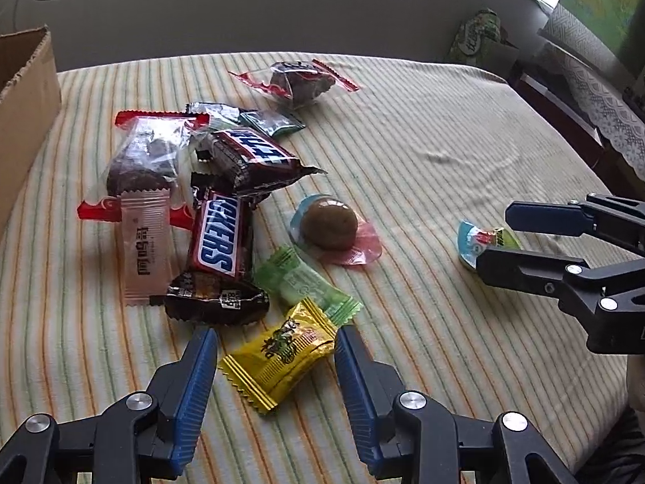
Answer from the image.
Q1. To help a person at the camera spot the red-ended packet at (300, 82), should I tell them it's right or left of the pink sachet at (146, 253)?
A1. right

Q2. If the image is cropped to the columns between its right edge and the pink sachet at (146, 253)'s center, is the wrapper at (329, 224)'s center inside the crop?
A2. yes

